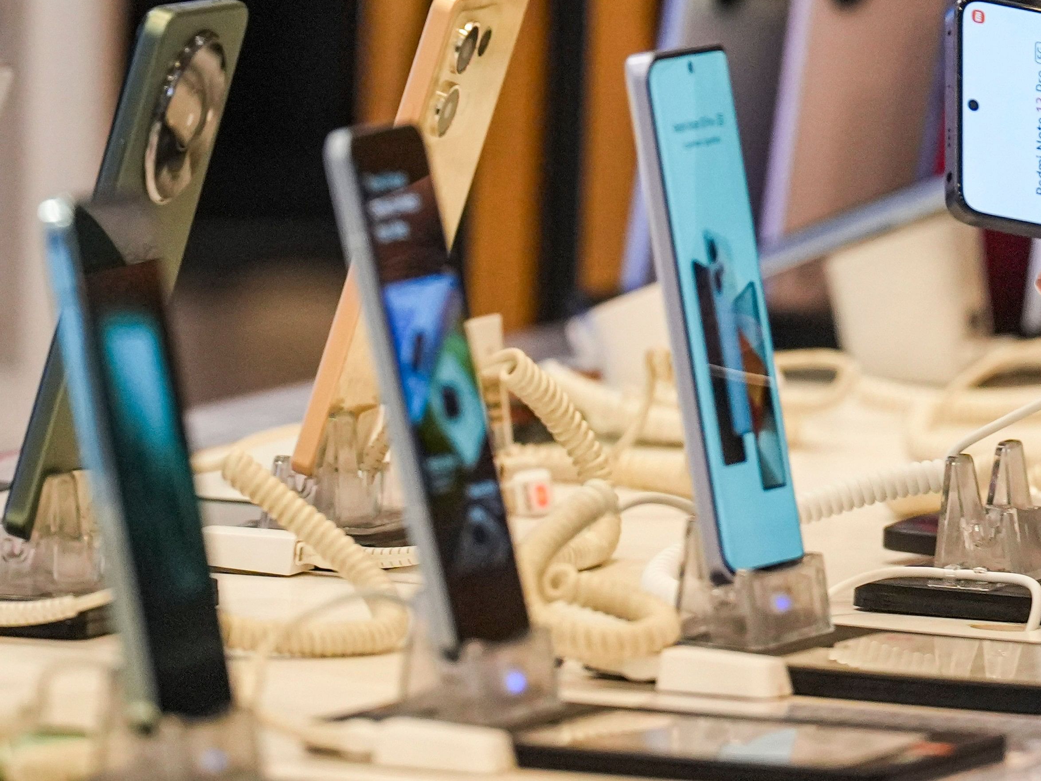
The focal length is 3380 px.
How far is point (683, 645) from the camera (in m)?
0.961
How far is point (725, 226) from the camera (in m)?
0.967
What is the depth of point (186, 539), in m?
0.858
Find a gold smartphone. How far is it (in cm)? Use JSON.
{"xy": [452, 156], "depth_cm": 111.0}
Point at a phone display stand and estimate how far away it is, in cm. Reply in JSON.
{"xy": [479, 681], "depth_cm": 89.2}
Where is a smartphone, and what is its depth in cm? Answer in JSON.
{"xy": [715, 309], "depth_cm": 96.0}
